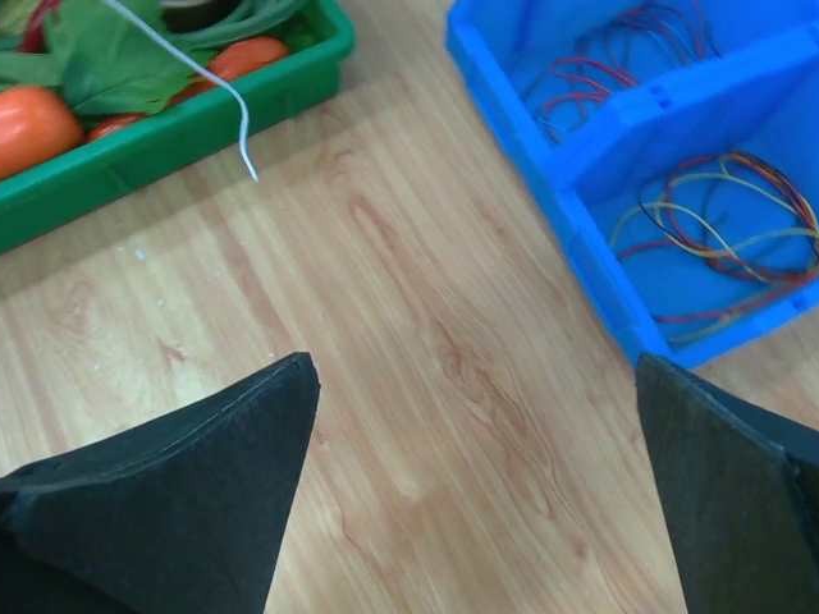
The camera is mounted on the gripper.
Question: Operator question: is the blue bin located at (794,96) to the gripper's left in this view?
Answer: no

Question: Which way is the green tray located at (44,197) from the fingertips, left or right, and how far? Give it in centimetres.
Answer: For the fingers to line up with the green tray located at (44,197), the hand should shift 26.3 centimetres left.

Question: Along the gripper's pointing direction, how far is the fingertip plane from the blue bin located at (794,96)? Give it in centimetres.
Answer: The forward distance from the fingertips along the approach axis to the blue bin located at (794,96) is 30.9 centimetres.

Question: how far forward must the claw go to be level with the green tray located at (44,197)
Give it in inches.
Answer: The along-axis distance from the fingertips to the green tray located at (44,197) works out to 7.2 inches.

